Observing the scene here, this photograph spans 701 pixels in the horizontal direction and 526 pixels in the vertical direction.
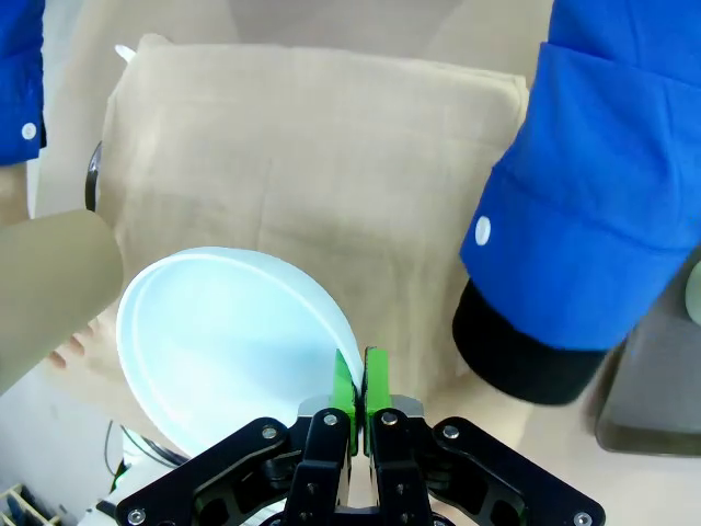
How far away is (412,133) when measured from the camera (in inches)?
12.27

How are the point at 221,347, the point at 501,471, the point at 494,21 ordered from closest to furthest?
1. the point at 501,471
2. the point at 221,347
3. the point at 494,21

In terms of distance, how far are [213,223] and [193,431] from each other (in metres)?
0.228

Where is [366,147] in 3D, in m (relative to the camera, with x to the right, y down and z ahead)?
(0.012, -0.103, 0.323)

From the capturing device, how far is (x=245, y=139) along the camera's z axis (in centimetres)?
34.3

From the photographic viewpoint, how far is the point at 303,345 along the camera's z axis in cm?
16.1

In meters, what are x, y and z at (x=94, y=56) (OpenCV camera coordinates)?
(-0.323, -0.268, 0.374)

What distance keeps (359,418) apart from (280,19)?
36.1 centimetres

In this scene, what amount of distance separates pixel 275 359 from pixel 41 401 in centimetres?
245.7

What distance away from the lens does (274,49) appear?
0.320 m

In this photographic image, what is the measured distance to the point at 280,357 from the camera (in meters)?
0.168

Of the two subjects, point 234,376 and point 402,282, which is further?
point 402,282

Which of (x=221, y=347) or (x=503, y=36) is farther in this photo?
(x=503, y=36)

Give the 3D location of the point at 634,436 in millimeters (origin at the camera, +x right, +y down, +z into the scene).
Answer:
(281, 165, 299)

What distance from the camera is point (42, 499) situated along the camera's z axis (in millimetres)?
1944

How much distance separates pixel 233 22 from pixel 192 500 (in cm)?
40.8

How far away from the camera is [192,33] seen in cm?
34.6

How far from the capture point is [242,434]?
101 millimetres

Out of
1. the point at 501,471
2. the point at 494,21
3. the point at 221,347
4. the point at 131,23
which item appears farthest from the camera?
the point at 131,23

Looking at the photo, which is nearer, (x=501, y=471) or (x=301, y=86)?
(x=501, y=471)

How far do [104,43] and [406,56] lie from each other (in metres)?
0.372

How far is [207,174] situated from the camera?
35.4 centimetres

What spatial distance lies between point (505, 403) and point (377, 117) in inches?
10.94
